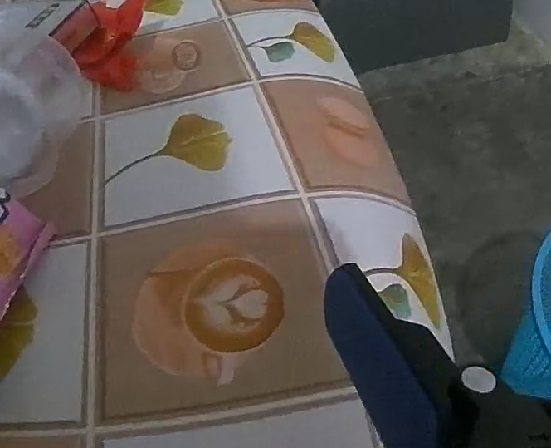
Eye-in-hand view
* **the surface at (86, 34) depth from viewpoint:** 0.337 meters
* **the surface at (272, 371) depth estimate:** 0.187 meters
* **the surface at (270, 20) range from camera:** 0.371 meters
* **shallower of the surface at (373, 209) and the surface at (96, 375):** the surface at (96, 375)
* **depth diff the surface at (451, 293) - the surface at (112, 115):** 0.458 meters
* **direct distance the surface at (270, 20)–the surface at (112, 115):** 0.150 meters
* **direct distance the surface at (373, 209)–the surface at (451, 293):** 0.564 meters
